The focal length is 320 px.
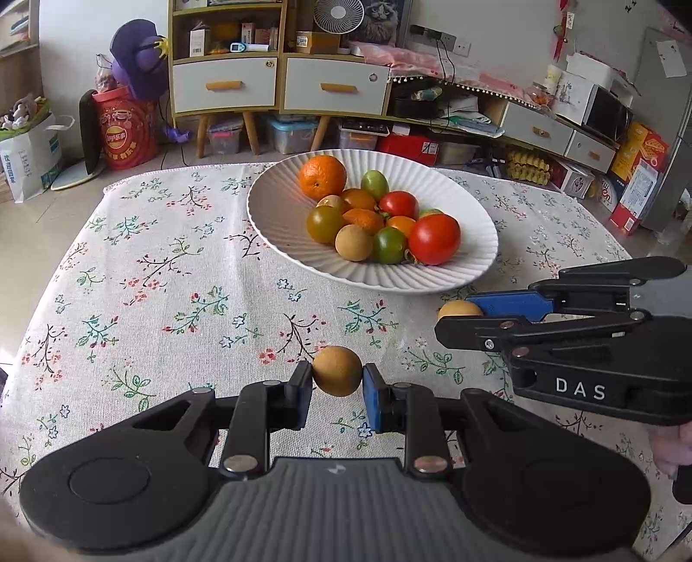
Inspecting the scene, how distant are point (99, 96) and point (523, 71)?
188.0cm

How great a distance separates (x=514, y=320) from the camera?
128 mm

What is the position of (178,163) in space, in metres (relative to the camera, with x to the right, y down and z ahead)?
(-0.586, -0.494, 1.026)

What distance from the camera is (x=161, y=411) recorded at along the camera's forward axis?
7.9 cm

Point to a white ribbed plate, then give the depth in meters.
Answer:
[277,216], 0.243 meters

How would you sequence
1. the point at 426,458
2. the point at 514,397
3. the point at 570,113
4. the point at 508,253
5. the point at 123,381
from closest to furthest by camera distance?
the point at 426,458
the point at 123,381
the point at 514,397
the point at 508,253
the point at 570,113

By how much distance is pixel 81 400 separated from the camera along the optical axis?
0.491 feet

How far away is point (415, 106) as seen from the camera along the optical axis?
3.356 feet

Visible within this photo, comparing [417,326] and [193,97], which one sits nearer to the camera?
[417,326]

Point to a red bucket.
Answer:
(123,134)

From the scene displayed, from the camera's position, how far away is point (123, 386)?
0.16m

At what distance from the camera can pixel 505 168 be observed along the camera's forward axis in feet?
4.24

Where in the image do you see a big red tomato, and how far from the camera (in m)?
[434, 239], 0.212 m

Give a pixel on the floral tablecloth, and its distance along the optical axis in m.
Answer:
[164, 277], 0.228 m

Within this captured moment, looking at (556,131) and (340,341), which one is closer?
(340,341)

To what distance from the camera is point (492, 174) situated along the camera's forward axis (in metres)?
1.22

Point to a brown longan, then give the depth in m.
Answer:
(336, 371), 0.141 m

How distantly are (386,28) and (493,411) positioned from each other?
144.9 cm

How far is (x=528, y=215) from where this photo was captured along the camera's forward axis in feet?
1.25

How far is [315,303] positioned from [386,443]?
0.11 m

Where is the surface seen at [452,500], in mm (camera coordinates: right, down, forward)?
(22, 39, 49)

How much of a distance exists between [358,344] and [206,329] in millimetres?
102
